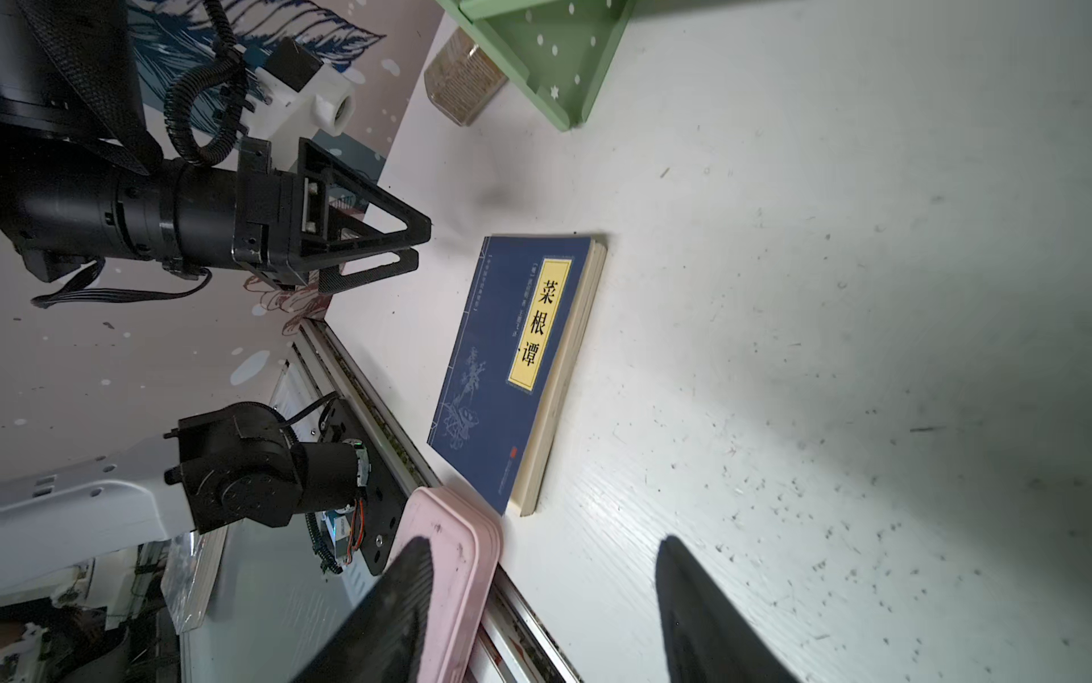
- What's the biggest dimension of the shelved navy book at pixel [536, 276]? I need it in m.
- I'd say 0.184 m.
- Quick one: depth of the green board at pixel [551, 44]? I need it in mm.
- The depth is 277 mm.
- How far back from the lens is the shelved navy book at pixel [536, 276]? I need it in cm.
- It's roughly 29.3 cm from the lens.
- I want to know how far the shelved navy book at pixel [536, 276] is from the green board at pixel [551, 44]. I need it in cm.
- 15.6 cm
